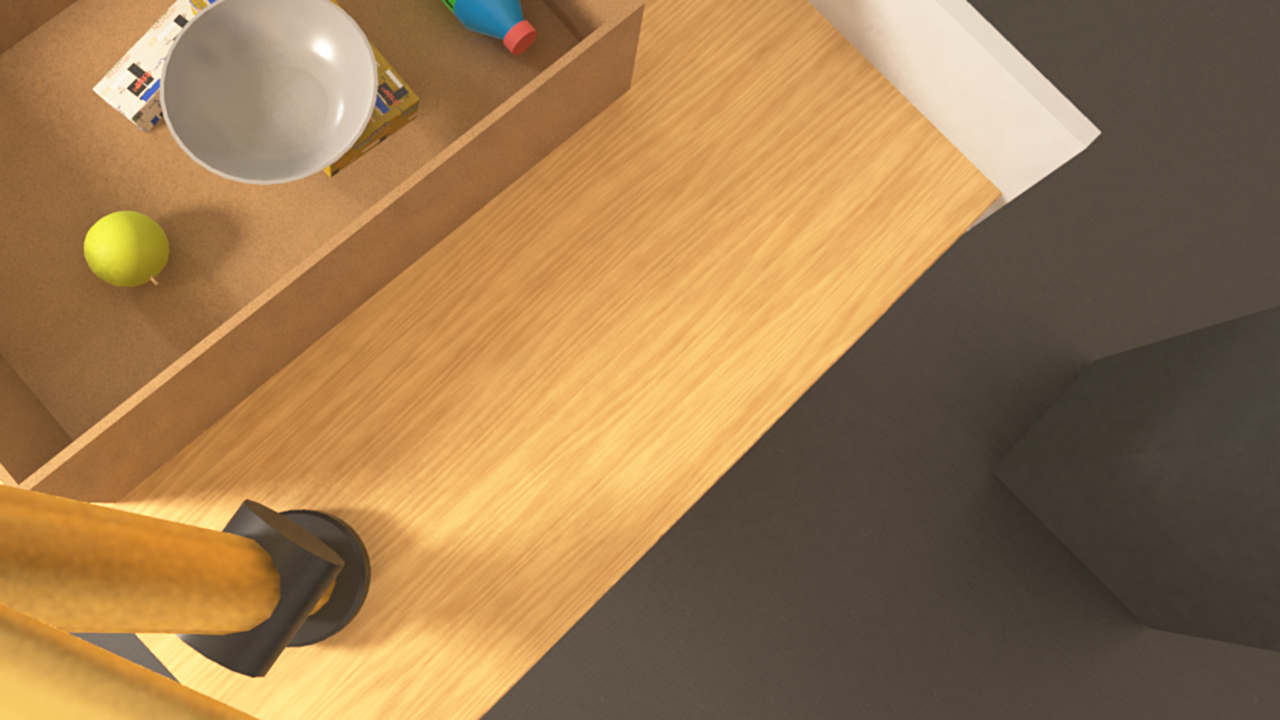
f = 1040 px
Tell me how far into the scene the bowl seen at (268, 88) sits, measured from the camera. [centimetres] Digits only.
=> 85.6
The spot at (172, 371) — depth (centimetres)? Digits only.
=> 76.4
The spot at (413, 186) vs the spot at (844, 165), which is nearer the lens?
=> spot at (413, 186)
